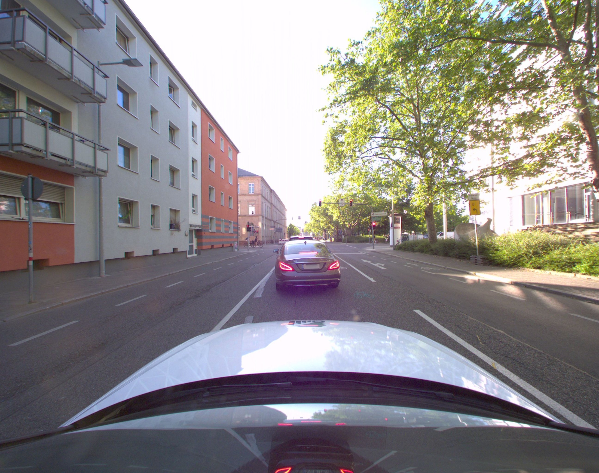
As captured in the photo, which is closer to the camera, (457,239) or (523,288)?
(523,288)

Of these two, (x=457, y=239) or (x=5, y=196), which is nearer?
(x=5, y=196)

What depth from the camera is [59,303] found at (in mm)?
5689

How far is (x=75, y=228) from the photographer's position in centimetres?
826

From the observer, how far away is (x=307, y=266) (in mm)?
5833

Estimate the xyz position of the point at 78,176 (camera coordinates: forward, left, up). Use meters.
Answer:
(8.41, 8.45, 2.16)

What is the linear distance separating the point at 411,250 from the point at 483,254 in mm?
8165

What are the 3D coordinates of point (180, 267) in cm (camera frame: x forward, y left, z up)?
(1210, 666, -172)

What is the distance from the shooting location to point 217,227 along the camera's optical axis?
2132 cm

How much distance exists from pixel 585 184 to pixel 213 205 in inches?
870

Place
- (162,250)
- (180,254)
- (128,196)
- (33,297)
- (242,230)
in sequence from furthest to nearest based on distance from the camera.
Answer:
1. (242,230)
2. (180,254)
3. (162,250)
4. (128,196)
5. (33,297)

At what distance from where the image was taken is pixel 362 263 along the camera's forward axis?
12.8 meters

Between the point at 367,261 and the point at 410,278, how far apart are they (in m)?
5.85

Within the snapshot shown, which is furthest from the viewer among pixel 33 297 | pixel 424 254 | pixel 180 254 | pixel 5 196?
pixel 424 254

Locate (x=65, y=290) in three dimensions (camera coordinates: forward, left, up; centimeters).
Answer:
(680, 724, -167)

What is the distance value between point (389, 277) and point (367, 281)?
1.38m

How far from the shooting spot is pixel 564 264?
25.3ft

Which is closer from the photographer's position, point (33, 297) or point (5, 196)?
point (33, 297)

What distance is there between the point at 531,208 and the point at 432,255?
16177mm

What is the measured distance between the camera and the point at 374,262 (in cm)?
1318

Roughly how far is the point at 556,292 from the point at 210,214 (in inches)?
816

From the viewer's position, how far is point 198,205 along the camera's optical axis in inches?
708

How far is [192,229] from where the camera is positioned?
1757cm
